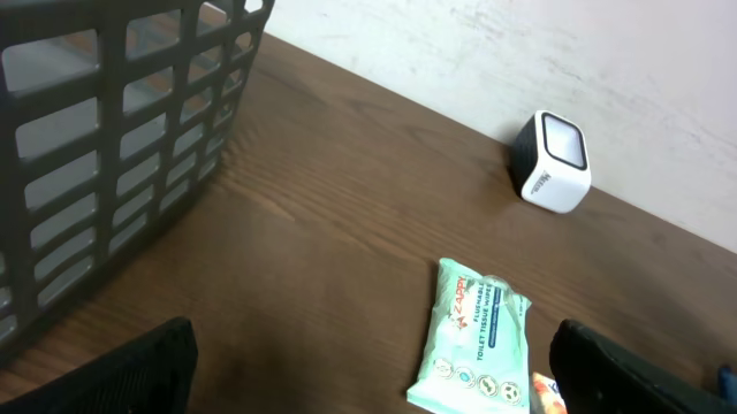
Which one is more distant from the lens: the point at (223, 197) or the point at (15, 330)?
the point at (223, 197)
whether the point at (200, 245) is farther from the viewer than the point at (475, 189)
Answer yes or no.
no
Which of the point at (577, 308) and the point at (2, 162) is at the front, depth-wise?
the point at (2, 162)
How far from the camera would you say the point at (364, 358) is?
26 cm
